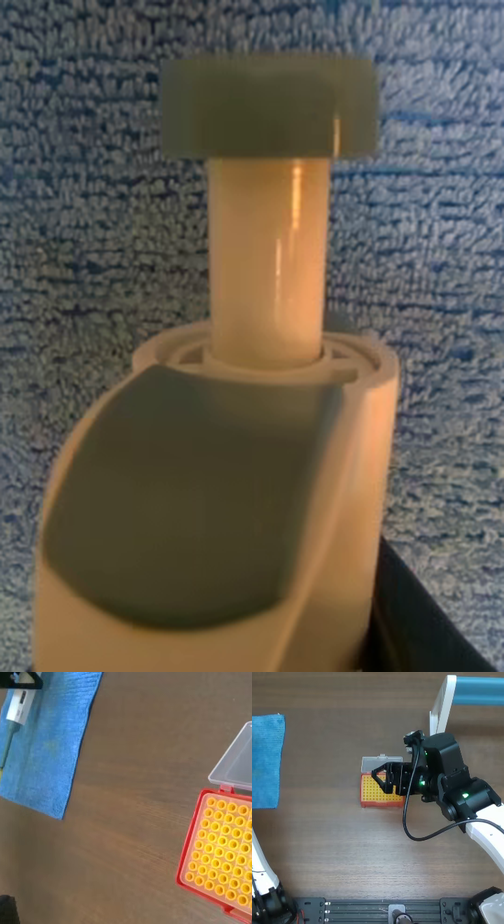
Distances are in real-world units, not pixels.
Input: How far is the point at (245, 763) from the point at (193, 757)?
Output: 0.060 metres
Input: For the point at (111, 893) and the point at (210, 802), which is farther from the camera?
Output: the point at (111, 893)
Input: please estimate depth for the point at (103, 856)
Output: 0.392 metres
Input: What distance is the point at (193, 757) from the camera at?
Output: 0.331 metres
